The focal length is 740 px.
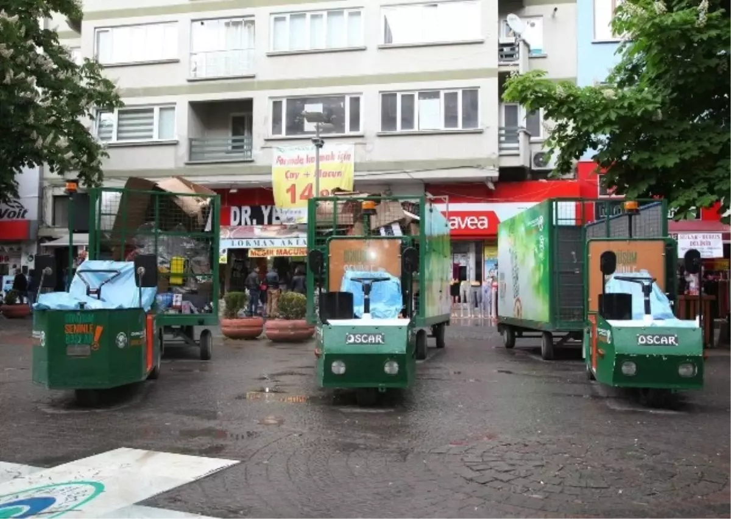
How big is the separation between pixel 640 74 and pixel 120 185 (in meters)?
18.3

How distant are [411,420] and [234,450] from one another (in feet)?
7.04

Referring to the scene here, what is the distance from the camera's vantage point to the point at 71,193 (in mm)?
10984

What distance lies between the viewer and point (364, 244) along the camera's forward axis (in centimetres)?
1098

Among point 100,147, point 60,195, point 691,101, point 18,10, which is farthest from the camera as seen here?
point 60,195

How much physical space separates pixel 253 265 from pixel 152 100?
6.91 m

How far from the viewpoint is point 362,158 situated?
24594mm

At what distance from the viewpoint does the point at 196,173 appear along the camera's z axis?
25891 mm

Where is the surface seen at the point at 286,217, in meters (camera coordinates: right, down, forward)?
(-2.79, -1.49, 25.92)

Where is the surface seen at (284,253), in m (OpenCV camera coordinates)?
(-2.82, -0.22, 25.59)

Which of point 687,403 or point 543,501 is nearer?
point 543,501

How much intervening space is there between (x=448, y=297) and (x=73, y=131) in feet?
42.3

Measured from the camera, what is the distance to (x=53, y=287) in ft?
33.2

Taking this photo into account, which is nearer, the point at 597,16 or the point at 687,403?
the point at 687,403

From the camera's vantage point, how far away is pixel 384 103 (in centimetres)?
2477

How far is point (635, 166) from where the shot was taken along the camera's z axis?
47.3 ft

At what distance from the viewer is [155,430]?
294 inches

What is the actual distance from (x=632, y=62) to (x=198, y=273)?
10.0 meters

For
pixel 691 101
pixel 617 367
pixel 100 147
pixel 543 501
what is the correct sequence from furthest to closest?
1. pixel 100 147
2. pixel 691 101
3. pixel 617 367
4. pixel 543 501

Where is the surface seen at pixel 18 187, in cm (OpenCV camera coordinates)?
(-1303, -269, 2770)

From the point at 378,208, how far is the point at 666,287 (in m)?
4.69

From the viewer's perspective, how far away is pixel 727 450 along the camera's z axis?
680 cm
